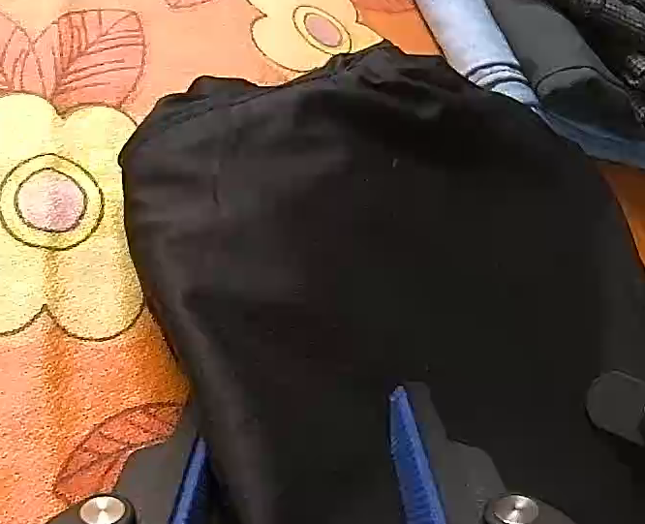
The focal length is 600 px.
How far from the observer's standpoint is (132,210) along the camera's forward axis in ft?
0.408

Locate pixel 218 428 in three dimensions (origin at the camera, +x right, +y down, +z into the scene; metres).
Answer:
(-0.018, 0.029, 0.101)

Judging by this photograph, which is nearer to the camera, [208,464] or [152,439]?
[208,464]

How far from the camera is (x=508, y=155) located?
0.179m

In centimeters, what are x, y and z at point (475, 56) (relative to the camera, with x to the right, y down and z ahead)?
(6.7, -9.0, 24.3)

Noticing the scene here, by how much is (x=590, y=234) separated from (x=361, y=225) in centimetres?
10.2

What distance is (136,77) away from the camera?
16.2cm

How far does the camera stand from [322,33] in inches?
8.65

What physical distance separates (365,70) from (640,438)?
0.446 feet

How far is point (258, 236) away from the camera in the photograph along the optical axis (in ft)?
0.406

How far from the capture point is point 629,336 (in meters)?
0.186

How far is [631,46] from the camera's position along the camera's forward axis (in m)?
0.245

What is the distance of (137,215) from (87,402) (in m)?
0.041

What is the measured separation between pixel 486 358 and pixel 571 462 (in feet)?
0.143

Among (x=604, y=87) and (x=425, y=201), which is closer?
(x=425, y=201)

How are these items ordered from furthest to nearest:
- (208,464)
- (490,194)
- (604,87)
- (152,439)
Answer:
(604,87), (490,194), (152,439), (208,464)

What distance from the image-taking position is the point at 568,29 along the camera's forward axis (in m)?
0.236

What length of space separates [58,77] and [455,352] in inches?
5.05

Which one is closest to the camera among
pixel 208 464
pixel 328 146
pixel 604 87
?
pixel 208 464

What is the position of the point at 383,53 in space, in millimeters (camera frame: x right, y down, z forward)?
(18, -60, 164)

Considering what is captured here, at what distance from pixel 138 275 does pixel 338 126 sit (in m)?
0.062

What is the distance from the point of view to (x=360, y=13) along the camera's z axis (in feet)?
0.795
